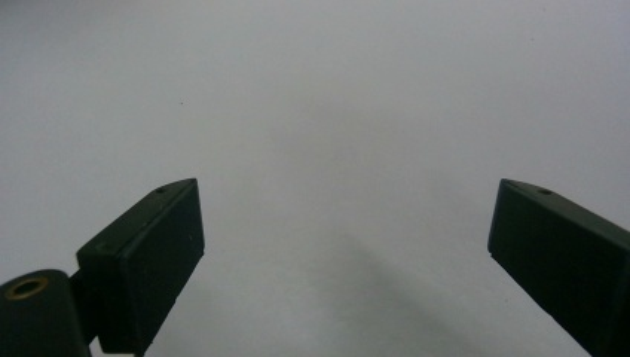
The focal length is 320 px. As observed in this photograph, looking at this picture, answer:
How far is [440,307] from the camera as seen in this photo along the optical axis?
132mm

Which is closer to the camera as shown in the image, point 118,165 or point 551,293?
point 551,293

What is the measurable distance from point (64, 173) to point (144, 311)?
0.487 feet

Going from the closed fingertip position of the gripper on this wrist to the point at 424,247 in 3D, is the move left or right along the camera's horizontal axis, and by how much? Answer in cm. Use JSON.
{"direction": "right", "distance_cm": 4.0}

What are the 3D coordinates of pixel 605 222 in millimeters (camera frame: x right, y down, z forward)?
(60, 9, 66)

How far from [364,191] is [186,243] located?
98mm

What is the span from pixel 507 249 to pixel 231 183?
12.3 centimetres

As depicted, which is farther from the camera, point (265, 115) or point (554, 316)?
point (265, 115)

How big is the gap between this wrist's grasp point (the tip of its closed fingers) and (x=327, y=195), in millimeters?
47

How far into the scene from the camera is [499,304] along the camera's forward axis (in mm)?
132

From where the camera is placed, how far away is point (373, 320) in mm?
130

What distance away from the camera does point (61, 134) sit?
184mm

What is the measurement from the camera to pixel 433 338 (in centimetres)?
12.6

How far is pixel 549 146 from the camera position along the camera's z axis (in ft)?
0.560

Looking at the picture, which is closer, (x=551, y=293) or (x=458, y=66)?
(x=551, y=293)

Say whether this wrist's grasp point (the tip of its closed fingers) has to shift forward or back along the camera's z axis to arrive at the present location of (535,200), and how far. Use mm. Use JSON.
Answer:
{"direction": "back", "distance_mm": 35}

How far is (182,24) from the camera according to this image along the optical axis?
23.4cm

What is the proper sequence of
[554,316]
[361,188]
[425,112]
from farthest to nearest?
[425,112]
[361,188]
[554,316]

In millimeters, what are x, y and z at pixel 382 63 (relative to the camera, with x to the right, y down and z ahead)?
(44, -74, 207)

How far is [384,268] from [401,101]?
0.326ft

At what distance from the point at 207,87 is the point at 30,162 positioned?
10.3 cm

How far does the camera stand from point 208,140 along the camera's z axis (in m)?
0.179

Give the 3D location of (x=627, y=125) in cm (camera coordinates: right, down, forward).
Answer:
(17.1, -2.9, 17.6)

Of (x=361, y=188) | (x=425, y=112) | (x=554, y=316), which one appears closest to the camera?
(x=554, y=316)

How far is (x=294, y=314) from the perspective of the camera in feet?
0.433

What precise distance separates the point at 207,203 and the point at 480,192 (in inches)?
5.29

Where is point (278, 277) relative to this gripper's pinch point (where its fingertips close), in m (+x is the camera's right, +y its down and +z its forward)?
(-0.024, 0.036, 0.027)
